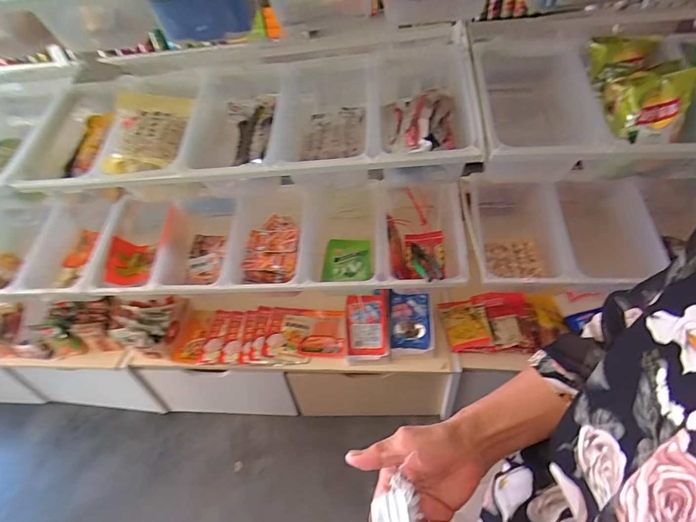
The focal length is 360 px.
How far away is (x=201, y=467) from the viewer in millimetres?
1221

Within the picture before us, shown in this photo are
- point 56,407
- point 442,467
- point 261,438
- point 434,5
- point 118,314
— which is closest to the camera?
point 442,467

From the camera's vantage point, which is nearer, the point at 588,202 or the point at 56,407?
the point at 588,202

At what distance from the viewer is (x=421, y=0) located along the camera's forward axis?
22.77 inches

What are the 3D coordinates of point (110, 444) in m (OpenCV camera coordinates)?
(-0.824, 0.637, 1.253)

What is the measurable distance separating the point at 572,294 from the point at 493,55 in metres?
0.724

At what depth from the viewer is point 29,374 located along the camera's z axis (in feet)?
4.039

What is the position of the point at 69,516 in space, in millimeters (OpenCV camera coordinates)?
(-848, 779, 1102)

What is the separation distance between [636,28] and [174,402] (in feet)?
5.738

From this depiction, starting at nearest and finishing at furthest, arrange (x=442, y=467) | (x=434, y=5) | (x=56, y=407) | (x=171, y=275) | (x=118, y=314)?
(x=442, y=467) < (x=434, y=5) < (x=171, y=275) < (x=118, y=314) < (x=56, y=407)

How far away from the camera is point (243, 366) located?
3.531ft

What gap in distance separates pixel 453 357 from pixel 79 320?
1.123 meters

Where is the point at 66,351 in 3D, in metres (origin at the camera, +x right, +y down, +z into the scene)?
(-0.901, 0.289, 1.158)

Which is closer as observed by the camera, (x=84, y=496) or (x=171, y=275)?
(x=171, y=275)

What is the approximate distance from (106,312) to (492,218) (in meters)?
1.199

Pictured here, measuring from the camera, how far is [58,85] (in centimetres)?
114.0

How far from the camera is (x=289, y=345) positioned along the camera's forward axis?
109.3cm

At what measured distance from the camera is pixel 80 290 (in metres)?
0.970

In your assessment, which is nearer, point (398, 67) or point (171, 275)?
point (398, 67)

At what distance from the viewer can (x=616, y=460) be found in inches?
9.61

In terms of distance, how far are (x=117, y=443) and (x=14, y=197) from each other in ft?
2.875

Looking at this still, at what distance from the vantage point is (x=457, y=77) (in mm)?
814

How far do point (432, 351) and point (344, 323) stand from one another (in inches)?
10.71
